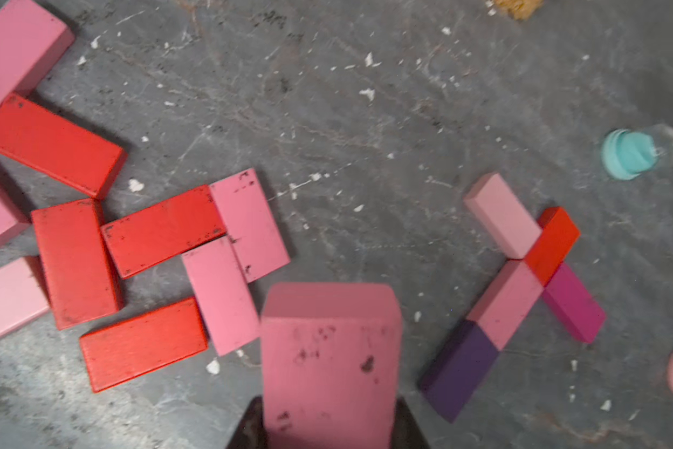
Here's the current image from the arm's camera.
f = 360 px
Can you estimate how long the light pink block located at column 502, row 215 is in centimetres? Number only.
6.4

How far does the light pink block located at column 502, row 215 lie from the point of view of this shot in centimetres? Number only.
27.7

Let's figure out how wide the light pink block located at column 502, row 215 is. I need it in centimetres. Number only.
3.4

